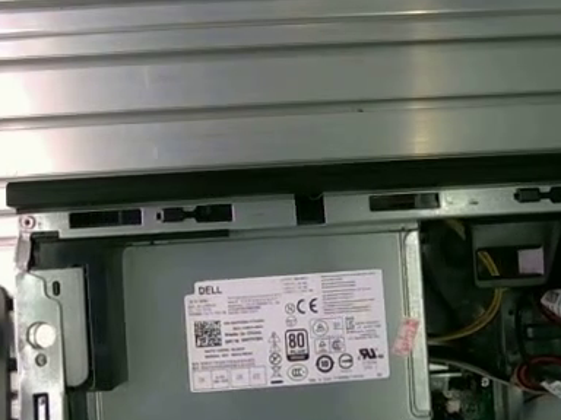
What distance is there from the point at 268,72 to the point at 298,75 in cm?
2.1

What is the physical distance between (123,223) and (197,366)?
61 millimetres

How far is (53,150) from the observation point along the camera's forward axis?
375 mm

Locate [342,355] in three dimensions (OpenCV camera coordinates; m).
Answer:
(0.024, 0.056, 0.223)

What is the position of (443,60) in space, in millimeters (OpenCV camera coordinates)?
(110, -101, 414)

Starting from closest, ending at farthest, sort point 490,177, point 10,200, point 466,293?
point 10,200, point 490,177, point 466,293

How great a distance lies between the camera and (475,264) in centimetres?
23.5

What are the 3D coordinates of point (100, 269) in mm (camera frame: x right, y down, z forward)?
(-67, 22, 207)

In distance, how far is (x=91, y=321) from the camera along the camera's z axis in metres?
0.203

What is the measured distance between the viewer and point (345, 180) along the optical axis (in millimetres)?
218

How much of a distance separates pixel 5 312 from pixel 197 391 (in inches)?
8.01

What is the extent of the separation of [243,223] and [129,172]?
0.188 m

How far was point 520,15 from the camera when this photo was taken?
0.424 metres

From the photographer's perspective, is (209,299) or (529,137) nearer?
(209,299)

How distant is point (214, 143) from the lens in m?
0.388

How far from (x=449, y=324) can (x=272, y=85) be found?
0.198 m

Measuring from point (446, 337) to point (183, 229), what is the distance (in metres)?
0.221

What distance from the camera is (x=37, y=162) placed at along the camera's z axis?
37.3cm

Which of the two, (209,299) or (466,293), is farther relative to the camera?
(466,293)

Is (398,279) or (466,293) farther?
(466,293)

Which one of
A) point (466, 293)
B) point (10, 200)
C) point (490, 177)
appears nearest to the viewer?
point (10, 200)

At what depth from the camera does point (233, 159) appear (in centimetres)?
38.8

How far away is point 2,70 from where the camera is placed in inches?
14.89
